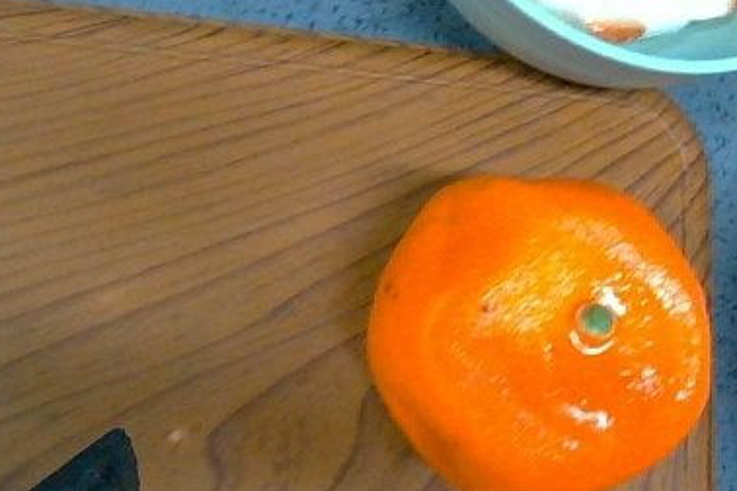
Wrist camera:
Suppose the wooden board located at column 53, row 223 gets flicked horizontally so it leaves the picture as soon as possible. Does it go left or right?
left
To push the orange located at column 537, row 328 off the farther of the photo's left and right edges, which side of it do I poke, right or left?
right
